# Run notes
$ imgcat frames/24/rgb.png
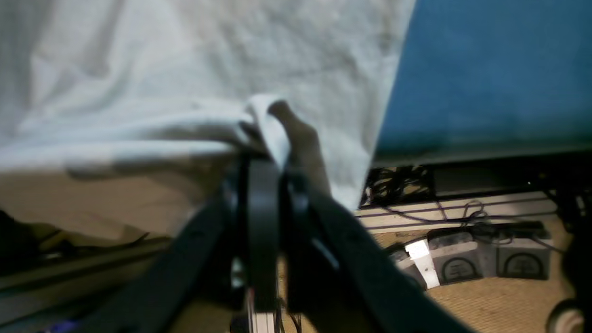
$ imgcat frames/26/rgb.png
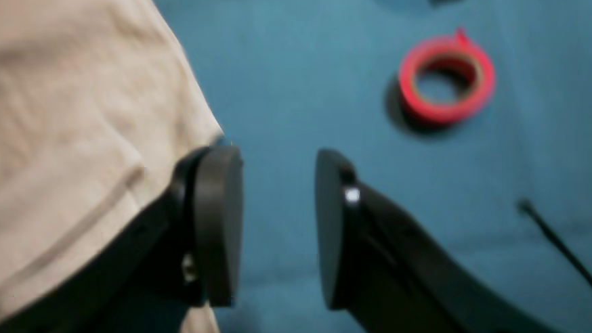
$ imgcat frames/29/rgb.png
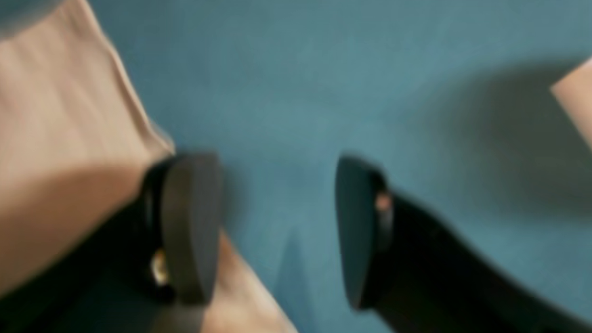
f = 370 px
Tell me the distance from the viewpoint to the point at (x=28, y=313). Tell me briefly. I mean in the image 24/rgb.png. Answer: It's about 30.3 cm away.
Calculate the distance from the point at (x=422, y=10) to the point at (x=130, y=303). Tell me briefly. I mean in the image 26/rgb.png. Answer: Approximately 23.8 cm.
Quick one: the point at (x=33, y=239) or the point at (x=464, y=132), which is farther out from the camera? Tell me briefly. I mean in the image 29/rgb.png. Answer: I think the point at (x=464, y=132).
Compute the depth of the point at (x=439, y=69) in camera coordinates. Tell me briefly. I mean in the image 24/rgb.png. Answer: I'd estimate 20.1 cm.
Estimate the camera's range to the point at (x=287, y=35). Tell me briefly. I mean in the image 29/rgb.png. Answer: 16.1 cm, roughly.
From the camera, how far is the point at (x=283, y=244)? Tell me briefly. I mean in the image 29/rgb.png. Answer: Around 15.3 cm.
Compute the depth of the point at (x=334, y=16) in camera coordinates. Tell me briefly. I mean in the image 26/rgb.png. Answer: 24.7 cm, roughly.
